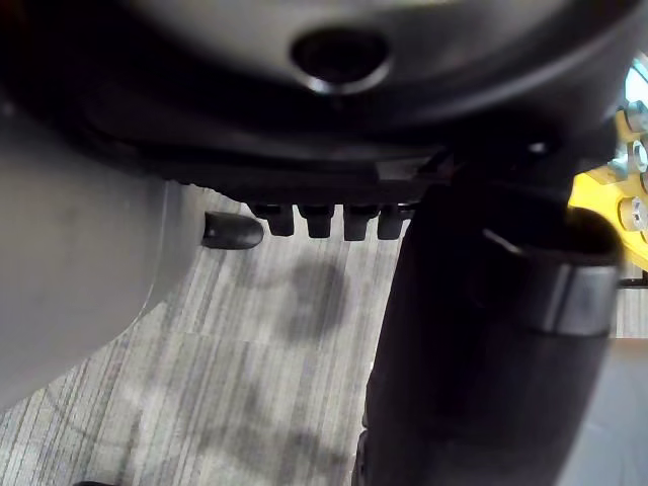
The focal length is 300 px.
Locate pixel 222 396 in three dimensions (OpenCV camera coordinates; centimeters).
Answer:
(-22.3, 26.8, 58.6)

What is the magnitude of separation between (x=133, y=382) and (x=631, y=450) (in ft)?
2.37

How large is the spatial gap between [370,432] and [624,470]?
0.45 metres

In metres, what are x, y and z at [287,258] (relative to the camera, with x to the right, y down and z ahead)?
(-0.107, 0.000, 0.647)

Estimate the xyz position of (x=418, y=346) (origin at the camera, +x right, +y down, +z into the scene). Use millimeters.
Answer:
(14, 15, 51)

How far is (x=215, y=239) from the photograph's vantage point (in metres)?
0.57

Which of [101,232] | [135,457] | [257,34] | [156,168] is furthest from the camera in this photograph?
[135,457]

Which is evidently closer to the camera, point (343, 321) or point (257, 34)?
point (257, 34)

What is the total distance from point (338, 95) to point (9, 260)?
0.310ft

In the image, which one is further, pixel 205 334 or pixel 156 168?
pixel 205 334

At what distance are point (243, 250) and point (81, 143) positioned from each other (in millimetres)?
540

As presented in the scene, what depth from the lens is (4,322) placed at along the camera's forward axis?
0.08 metres

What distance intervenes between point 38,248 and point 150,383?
1.878 feet

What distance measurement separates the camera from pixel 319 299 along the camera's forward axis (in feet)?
2.21

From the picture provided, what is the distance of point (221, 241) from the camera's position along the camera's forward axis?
0.58 metres

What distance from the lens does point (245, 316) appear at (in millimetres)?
609

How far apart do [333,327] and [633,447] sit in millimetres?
497

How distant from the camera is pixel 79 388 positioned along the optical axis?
508mm

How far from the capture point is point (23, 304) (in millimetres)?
86

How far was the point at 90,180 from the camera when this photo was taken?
3.68 inches

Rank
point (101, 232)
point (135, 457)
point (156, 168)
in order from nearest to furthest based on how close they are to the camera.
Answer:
1. point (156, 168)
2. point (101, 232)
3. point (135, 457)

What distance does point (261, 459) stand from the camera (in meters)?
0.61
